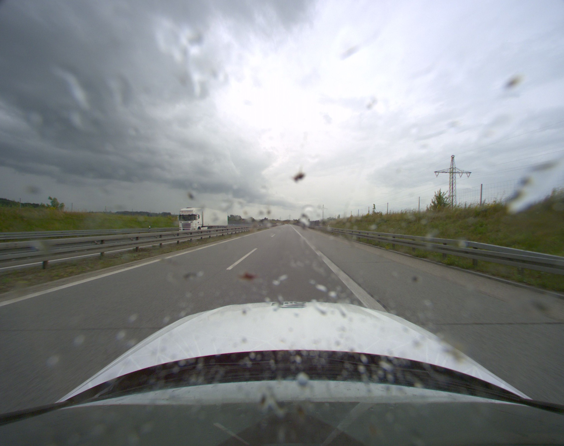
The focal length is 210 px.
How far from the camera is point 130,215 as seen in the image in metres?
34.6

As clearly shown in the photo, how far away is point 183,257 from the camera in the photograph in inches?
388

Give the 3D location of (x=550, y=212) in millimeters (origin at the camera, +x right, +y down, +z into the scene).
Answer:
(9650, -319, 7698)

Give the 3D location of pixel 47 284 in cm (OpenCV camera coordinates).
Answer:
(-637, 166, 563)

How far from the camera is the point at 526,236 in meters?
7.21

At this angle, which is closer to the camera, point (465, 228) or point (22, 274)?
point (22, 274)

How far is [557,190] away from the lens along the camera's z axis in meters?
7.93

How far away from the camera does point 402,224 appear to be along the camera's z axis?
641 inches

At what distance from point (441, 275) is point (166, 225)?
4540 cm

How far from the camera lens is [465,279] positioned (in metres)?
5.63

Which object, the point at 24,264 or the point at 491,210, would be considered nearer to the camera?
the point at 24,264

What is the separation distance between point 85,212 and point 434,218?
3772cm

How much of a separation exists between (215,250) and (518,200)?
14940 mm

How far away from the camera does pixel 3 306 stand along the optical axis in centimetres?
406

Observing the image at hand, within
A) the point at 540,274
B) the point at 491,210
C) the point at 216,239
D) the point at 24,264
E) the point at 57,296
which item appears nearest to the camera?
the point at 57,296

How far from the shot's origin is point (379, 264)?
24.9 ft

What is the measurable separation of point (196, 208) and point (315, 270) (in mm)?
30982

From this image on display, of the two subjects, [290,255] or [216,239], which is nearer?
[290,255]

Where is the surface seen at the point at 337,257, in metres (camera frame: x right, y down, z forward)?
(2.29, 1.55, 9.40)

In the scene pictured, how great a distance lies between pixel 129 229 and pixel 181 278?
96.9ft

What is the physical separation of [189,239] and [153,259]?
19.6 feet

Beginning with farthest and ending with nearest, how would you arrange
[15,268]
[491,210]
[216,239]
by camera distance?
[216,239] → [491,210] → [15,268]

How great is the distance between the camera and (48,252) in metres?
6.49
